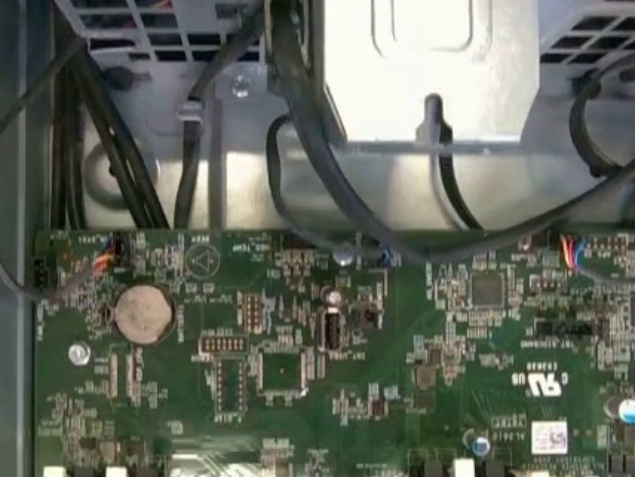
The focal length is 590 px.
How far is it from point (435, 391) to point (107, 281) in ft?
0.405

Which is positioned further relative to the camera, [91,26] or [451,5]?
[91,26]

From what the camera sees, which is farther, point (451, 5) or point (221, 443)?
point (221, 443)

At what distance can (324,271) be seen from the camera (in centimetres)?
21.2

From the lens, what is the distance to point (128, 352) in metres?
0.201

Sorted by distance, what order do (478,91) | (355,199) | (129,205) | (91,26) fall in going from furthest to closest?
(129,205)
(91,26)
(355,199)
(478,91)

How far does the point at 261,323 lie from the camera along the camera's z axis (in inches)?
8.16

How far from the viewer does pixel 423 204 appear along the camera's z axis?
232 millimetres

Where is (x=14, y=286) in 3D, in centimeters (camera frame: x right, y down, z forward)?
(-9.3, 1.4, 17.1)

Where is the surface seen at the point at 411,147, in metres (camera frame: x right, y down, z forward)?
(0.021, -0.021, 0.141)

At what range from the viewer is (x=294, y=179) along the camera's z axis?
227mm

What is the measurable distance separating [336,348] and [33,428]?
0.111m

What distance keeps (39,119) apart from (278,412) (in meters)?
0.138

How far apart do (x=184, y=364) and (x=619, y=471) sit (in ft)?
0.526

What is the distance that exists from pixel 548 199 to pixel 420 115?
121 millimetres

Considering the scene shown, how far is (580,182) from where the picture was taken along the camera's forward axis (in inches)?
9.41

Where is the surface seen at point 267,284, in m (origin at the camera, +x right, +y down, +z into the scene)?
(-0.018, 0.016, 0.209)

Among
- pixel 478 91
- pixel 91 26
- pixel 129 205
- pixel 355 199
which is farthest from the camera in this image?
pixel 129 205

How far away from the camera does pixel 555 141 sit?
24.0 cm

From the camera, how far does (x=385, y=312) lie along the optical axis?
0.698 ft

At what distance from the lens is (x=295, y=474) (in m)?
0.203

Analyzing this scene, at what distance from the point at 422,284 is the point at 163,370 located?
0.319ft

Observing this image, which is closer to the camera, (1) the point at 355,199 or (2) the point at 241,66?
(1) the point at 355,199
